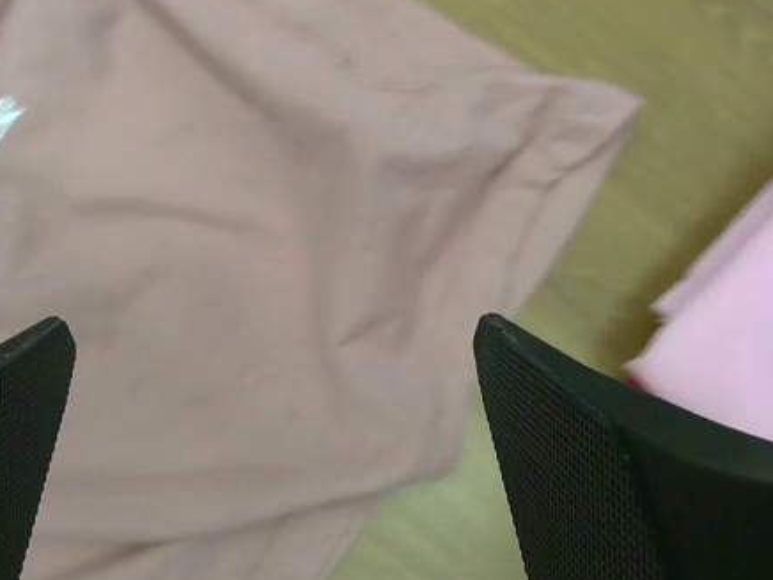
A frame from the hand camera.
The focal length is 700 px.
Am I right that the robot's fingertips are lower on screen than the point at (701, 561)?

No.

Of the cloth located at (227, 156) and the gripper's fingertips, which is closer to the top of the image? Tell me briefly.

The cloth located at (227, 156) is closer to the top edge than the gripper's fingertips.

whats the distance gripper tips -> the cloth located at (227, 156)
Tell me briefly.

The distance separating the cloth located at (227, 156) from the fingertips is 8.7in.

